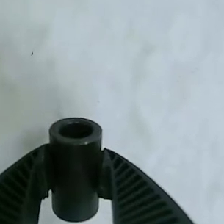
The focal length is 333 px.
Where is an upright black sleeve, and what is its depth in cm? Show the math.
Position in the image: (74, 167)
Edge pixels: (75, 117), (80, 221)
Size in the image = sqrt((80 - 75)**2 + (221 - 117)**2) = 104 px
True size ~ 3.9 cm
Depth = focal length * true size / size in the image = 333 * 3.9 / 104 = 12.5 cm
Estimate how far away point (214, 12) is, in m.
0.133
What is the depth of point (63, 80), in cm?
13.8
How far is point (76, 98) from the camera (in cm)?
14.0
